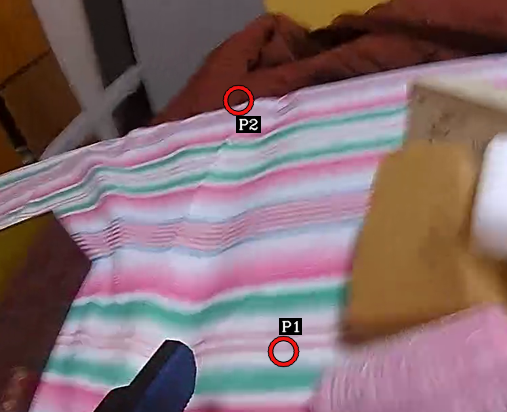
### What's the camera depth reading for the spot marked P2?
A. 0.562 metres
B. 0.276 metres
A

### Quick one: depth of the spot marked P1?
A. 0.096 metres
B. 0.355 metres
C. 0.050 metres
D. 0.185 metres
D

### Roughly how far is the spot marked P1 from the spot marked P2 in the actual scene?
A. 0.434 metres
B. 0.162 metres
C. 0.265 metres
A

